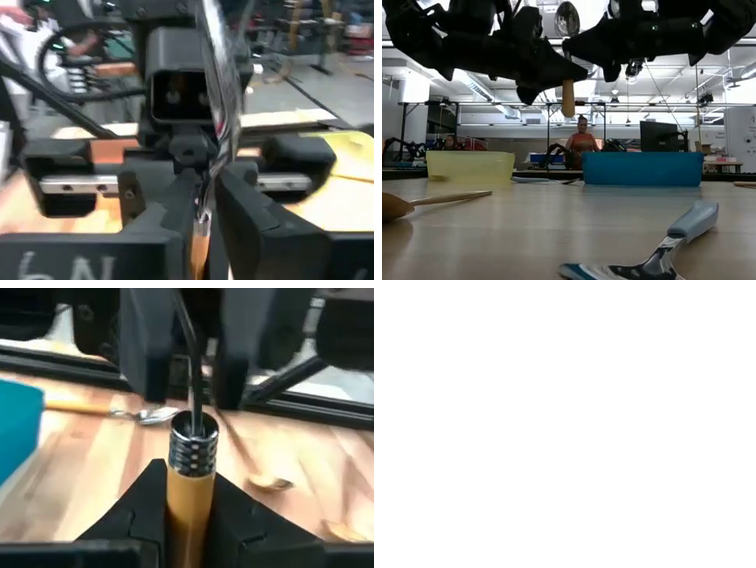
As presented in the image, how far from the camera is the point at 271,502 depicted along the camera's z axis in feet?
1.252

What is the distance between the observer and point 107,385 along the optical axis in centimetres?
53.3

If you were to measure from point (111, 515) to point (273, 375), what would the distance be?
1.698 feet

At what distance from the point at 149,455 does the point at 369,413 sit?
0.412m

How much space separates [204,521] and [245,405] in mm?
494

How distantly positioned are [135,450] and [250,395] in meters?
0.236

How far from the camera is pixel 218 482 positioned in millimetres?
88

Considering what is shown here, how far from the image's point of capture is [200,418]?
0.071 metres

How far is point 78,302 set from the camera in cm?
10.7

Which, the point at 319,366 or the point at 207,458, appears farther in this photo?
the point at 319,366

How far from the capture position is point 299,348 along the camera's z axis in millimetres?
117

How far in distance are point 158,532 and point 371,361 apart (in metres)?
0.111

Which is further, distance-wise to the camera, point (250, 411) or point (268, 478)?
point (250, 411)

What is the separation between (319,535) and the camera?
352mm

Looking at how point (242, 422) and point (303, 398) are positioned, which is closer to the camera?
point (242, 422)

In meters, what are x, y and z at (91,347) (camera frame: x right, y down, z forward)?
(-0.034, -0.029, 0.115)

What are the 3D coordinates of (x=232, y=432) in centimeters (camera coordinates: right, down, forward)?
(6.3, 0.6, 49.3)

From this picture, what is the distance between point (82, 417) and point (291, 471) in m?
0.283

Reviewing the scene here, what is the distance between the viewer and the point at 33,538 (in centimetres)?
27.2

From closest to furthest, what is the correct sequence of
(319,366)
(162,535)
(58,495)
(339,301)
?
(162,535), (339,301), (58,495), (319,366)

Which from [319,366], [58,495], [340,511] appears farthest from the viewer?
[319,366]

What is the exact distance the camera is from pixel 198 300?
125 mm

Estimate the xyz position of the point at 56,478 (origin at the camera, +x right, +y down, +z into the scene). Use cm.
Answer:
(-13.7, 5.3, 33.8)
